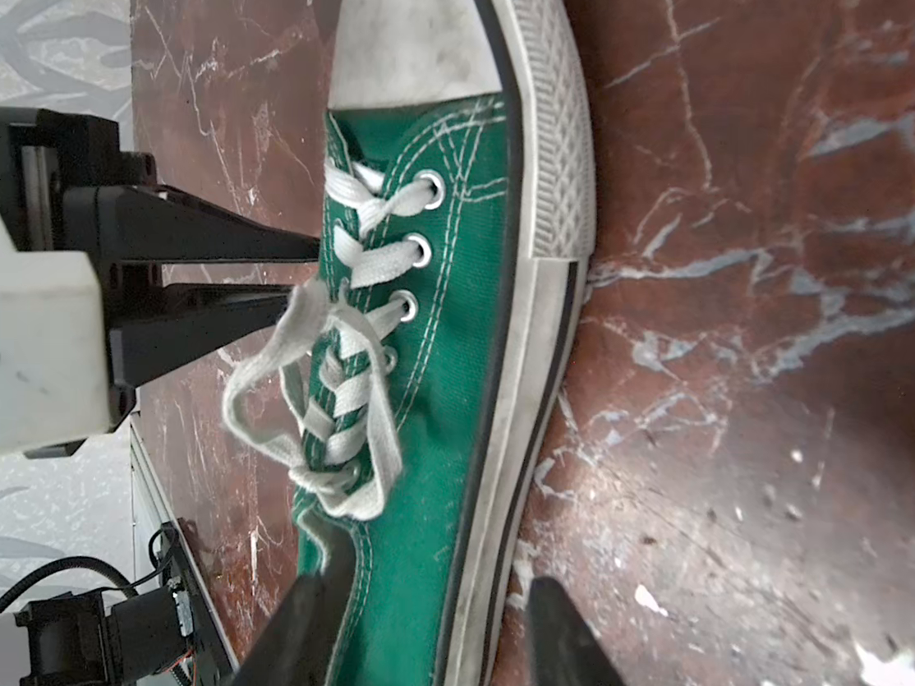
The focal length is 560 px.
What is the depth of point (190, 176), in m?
0.449
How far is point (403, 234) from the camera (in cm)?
15.4
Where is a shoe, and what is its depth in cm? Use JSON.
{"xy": [418, 346], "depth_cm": 16.4}
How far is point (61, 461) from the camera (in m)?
0.731
